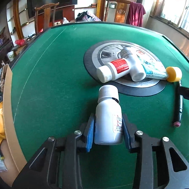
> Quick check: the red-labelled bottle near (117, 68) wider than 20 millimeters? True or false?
true
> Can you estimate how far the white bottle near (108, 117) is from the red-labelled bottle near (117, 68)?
8.9 centimeters
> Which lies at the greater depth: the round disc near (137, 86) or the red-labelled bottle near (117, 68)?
the round disc
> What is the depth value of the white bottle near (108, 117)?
9.4 centimeters
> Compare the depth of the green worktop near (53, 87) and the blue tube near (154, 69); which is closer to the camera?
the green worktop
